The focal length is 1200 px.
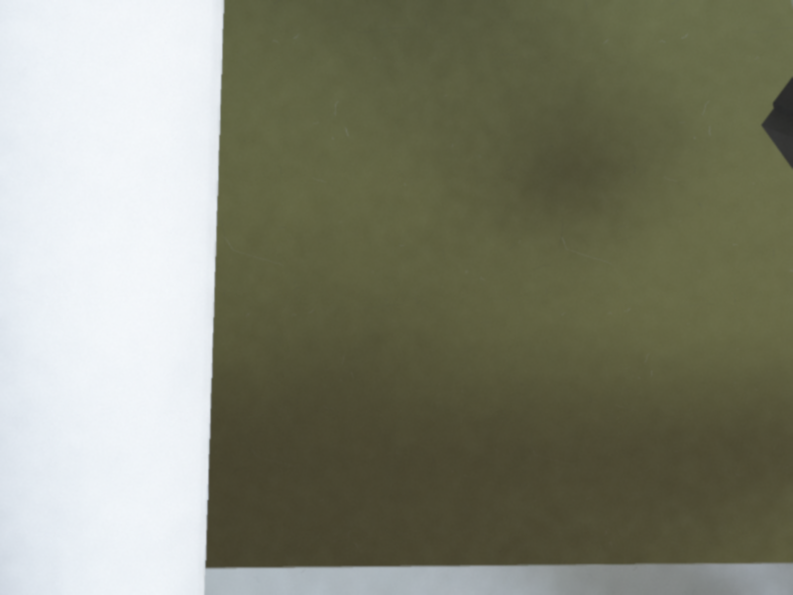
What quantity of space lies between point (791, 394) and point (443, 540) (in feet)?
1.134

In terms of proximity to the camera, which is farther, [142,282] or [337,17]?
[337,17]

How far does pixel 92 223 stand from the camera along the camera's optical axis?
0.767 feet

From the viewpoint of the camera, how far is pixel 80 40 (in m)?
0.207

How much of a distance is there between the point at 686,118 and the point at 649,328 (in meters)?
0.198

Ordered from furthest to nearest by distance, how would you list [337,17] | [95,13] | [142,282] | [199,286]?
[337,17] → [199,286] → [142,282] → [95,13]

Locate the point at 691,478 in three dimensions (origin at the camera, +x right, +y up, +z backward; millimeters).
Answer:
(261, -160, -1056)

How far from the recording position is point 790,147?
518 mm

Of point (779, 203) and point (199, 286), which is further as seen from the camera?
point (779, 203)

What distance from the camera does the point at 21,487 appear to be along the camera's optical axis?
0.277 meters

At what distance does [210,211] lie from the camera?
0.889 feet

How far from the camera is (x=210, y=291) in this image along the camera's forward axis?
0.956ft

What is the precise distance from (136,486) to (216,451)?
73.7 cm

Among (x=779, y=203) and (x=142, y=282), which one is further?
(x=779, y=203)

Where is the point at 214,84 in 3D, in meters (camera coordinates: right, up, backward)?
(-0.038, 0.044, -0.250)

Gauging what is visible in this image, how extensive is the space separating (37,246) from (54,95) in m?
0.034

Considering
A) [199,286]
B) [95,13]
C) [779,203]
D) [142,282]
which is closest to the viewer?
[95,13]

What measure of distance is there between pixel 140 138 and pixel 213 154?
0.036 m

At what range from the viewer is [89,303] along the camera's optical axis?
0.246 meters

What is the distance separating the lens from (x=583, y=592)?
646mm

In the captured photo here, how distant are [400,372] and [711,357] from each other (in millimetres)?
246

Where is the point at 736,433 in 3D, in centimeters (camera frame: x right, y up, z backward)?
(28.8, -11.5, -101.3)

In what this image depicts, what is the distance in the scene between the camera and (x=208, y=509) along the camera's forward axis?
1.076 meters
